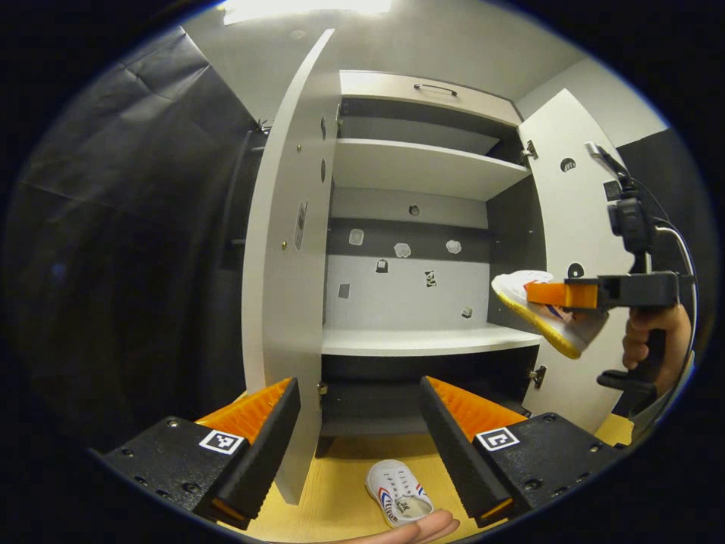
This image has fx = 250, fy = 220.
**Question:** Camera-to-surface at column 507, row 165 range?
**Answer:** The depth is 45.8 centimetres.

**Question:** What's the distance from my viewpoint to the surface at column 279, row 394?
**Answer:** Approximately 12.4 centimetres.

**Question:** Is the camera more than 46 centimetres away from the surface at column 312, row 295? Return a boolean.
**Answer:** False

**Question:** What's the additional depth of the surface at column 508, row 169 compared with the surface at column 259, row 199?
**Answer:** The gap is 33.4 centimetres.

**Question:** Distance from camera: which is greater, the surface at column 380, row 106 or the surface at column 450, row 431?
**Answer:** the surface at column 380, row 106

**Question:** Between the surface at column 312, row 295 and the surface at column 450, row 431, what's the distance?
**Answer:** Best guess: 23.9 centimetres.

